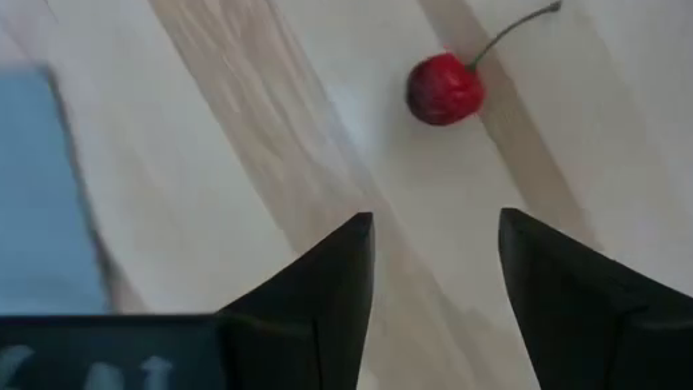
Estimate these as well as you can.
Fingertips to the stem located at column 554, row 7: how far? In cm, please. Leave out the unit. 8
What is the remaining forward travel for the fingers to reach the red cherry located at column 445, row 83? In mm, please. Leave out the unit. 30
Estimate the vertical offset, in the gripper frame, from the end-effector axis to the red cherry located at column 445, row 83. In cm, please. 3 up
